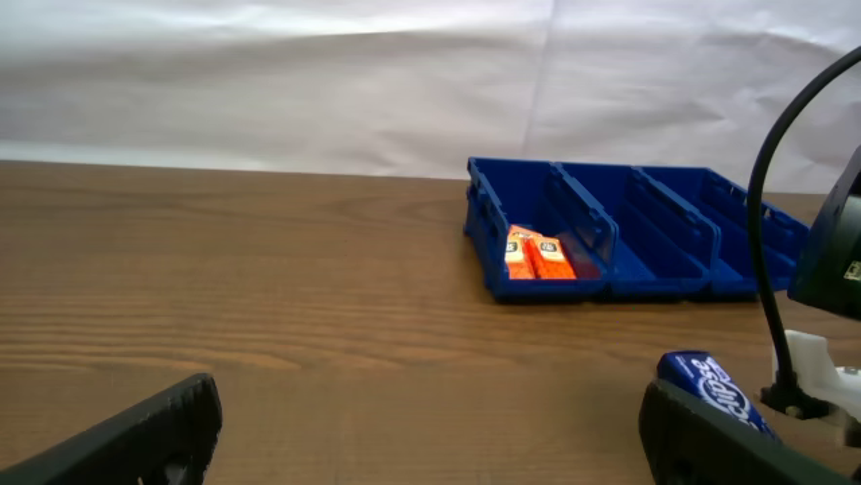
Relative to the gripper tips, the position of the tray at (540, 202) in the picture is higher.
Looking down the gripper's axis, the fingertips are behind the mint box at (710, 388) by 16.1 centimeters.
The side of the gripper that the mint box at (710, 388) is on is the right.
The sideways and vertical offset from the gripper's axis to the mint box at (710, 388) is 18.7 centimeters to the right and 14.5 centimeters down.
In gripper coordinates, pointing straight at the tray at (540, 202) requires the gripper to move down.
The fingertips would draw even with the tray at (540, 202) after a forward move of 40.0 centimeters.
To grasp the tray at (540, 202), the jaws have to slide right.
